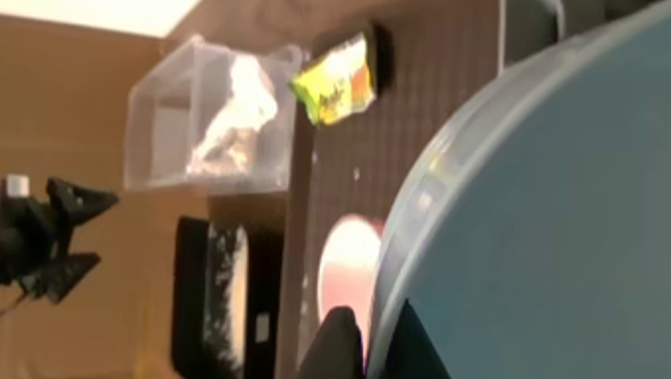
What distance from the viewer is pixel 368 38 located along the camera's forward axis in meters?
0.466

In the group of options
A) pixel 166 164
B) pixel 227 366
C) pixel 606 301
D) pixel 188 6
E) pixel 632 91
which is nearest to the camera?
pixel 632 91

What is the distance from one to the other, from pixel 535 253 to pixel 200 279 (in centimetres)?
75.0

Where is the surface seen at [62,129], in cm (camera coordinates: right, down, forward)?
(-47.4, -10.6, 112.1)

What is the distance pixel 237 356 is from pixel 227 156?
9.18 inches

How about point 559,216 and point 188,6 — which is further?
point 188,6

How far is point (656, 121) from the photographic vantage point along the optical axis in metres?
0.124

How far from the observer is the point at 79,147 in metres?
1.136

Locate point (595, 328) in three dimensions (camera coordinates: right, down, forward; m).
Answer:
(0.057, 0.030, 0.141)

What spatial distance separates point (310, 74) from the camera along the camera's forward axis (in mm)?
541

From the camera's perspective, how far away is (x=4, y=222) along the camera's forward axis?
688 millimetres

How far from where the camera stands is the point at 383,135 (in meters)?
0.466

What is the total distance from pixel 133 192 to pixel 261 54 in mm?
554

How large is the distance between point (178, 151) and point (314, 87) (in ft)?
1.111

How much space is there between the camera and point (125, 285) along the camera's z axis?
1.154 metres

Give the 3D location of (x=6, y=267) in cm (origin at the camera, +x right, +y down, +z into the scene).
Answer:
(-33.3, 7.8, 67.1)

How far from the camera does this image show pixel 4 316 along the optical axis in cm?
107.5

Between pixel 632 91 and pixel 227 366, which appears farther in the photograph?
pixel 227 366

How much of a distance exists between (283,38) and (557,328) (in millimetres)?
563

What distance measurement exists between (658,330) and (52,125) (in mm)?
1130

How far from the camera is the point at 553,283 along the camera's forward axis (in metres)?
0.135

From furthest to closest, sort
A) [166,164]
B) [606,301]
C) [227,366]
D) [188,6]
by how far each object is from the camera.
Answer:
[188,6] → [166,164] → [227,366] → [606,301]
